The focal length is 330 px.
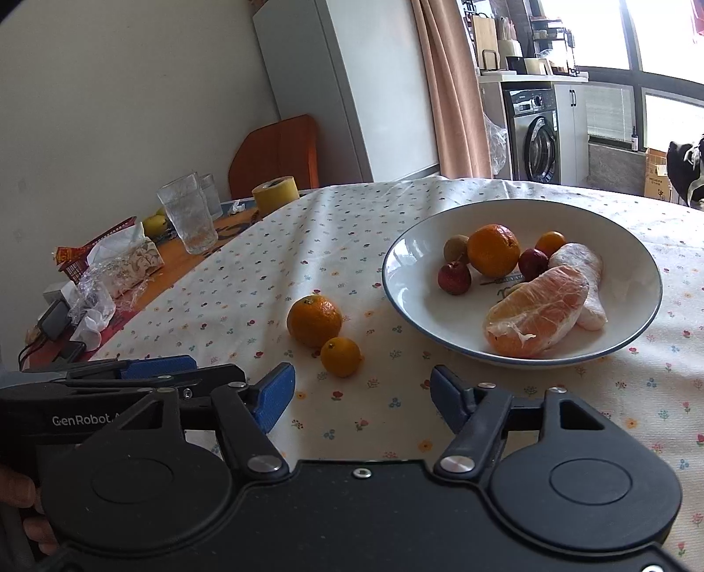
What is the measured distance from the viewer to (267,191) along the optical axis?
53.2 cm

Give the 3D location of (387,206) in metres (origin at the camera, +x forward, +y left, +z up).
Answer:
(0.447, -0.035, 0.117)

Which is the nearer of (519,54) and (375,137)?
(375,137)

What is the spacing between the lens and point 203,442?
0.17 meters

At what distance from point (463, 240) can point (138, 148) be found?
126.8 centimetres

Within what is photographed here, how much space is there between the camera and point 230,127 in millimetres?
1165

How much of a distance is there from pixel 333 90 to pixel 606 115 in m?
2.32

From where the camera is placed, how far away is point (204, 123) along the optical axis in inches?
42.83

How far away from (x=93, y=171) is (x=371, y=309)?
49.60 inches

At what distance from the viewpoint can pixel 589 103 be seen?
1.82 m

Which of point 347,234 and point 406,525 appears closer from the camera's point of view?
point 406,525

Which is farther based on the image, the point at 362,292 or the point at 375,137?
the point at 375,137

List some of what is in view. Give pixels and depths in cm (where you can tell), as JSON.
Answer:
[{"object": "white plate", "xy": [409, 260], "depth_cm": 25.6}, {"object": "yellow tape roll", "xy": [276, 194], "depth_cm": 53.4}, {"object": "tall glass", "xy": [188, 219]}, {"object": "tissue pack", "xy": [123, 260], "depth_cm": 43.3}]

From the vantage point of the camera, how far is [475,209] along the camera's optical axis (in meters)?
0.29

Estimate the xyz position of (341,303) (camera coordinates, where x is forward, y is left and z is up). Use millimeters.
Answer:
(276, 17, -11)

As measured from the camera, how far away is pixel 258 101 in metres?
1.19

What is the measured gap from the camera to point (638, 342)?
0.16 m

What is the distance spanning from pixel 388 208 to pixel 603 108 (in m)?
2.65
